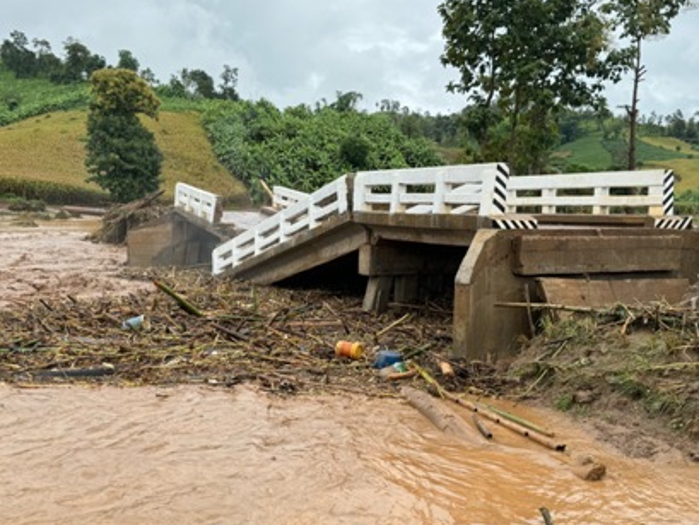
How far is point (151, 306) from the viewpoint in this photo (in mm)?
11573

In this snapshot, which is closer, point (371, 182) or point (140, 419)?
point (140, 419)

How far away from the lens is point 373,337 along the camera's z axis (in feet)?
33.8

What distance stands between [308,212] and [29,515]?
8.95 m

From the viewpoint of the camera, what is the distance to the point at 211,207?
1967 cm

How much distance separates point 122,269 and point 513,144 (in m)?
12.6

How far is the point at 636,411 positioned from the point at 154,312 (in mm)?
7286

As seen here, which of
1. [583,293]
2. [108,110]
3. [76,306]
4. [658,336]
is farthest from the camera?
[108,110]

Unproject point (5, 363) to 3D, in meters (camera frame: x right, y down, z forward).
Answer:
(-4.02, 1.18, 8.20)

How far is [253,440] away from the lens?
622 cm

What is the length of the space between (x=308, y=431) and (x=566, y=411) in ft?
8.92

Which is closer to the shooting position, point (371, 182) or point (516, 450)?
point (516, 450)

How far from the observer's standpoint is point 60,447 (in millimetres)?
5861

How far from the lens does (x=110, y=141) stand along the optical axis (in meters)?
37.3

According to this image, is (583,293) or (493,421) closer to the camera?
(493,421)

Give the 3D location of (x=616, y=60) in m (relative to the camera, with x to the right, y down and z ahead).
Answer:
(8.72, -6.61, 23.47)

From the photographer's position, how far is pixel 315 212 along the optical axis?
42.2 feet

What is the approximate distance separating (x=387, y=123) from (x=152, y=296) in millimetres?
49396

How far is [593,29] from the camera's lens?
22461mm

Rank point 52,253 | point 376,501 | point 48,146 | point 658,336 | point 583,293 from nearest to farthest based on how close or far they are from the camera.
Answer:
point 376,501, point 658,336, point 583,293, point 52,253, point 48,146

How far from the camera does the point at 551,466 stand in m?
5.84

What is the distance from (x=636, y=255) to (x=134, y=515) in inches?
297

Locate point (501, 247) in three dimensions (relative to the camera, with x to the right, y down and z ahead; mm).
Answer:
(1912, -196, 9022)
